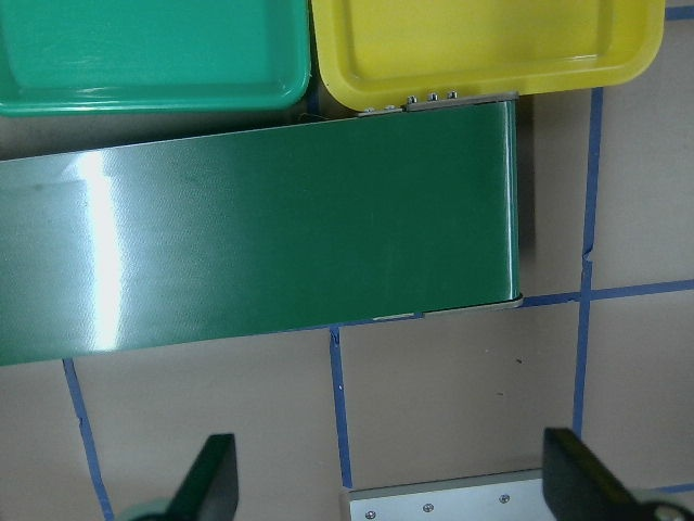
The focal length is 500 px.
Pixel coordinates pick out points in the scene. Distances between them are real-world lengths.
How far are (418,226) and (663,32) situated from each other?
24.1 cm

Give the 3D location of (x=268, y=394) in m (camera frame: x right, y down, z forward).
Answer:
(-0.082, 0.132, 0.480)

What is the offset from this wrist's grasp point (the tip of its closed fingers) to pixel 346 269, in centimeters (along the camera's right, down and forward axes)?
(-1.6, -5.1, 21.7)

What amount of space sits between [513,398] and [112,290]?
0.379m

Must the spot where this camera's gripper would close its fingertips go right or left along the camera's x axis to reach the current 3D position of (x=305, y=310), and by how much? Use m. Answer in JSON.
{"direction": "left", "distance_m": 0.048}

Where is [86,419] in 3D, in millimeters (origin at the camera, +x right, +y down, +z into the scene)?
(-255, 155, 476)

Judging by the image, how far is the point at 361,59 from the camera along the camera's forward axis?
398 millimetres

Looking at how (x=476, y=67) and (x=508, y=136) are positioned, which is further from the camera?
(x=476, y=67)

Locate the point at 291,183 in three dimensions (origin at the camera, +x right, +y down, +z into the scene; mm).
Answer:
(-45, -52, 358)

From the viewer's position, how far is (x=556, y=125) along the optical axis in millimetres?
424

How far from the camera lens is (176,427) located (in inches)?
19.07

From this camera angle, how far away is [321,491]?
516 mm

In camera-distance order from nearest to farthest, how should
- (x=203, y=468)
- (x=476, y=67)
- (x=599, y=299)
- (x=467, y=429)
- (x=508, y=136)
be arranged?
(x=203, y=468) < (x=508, y=136) < (x=476, y=67) < (x=599, y=299) < (x=467, y=429)

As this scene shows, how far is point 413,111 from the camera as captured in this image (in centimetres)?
35.0

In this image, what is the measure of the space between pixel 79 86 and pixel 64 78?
0.012 meters

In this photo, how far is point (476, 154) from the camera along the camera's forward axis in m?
0.360

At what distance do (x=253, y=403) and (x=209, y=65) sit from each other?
11.97 inches

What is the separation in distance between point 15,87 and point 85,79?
2.05 inches

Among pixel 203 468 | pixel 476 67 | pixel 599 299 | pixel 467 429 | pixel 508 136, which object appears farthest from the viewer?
pixel 467 429

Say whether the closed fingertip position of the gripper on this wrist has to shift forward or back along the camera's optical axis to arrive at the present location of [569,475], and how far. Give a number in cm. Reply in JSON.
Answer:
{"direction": "back", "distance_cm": 3.3}

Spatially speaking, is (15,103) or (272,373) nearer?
(15,103)

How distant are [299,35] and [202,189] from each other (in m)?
0.135

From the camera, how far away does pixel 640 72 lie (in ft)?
1.271

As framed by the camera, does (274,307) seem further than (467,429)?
No

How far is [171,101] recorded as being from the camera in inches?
14.86

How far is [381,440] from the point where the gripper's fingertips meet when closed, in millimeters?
365

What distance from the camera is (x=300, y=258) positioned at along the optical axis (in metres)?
0.373
